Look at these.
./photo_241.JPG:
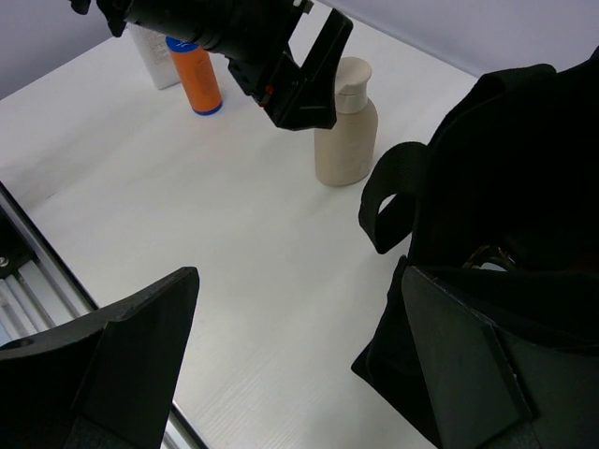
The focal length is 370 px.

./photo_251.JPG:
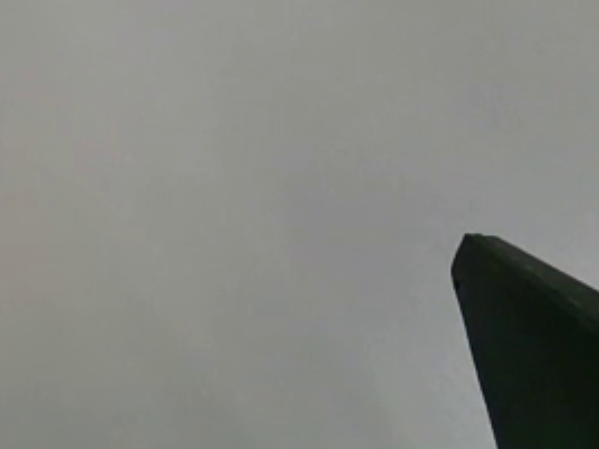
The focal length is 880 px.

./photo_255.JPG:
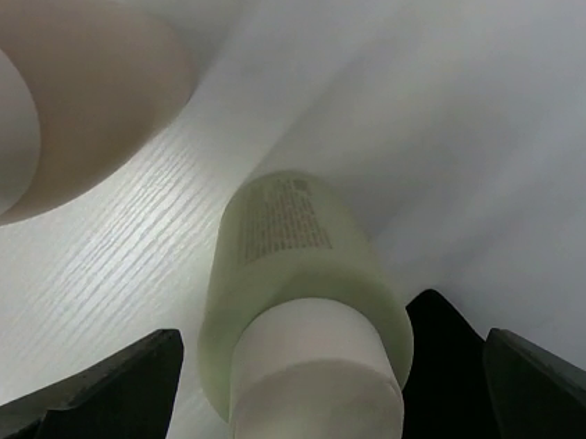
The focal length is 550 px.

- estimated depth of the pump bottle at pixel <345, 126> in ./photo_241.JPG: 44.7 centimetres
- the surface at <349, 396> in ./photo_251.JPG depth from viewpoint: 34.8 centimetres
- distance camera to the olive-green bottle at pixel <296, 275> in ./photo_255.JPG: 15.7 centimetres
